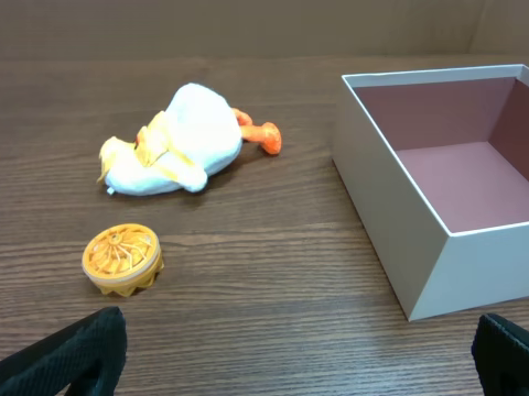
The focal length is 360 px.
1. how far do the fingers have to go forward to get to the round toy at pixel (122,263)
0.129 metres
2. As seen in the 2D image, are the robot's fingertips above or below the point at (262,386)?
Above
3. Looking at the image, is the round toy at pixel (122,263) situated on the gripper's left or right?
Left
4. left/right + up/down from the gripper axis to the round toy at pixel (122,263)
Left by 0.123 metres / down by 0.075 metres
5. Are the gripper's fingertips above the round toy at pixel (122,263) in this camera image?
No
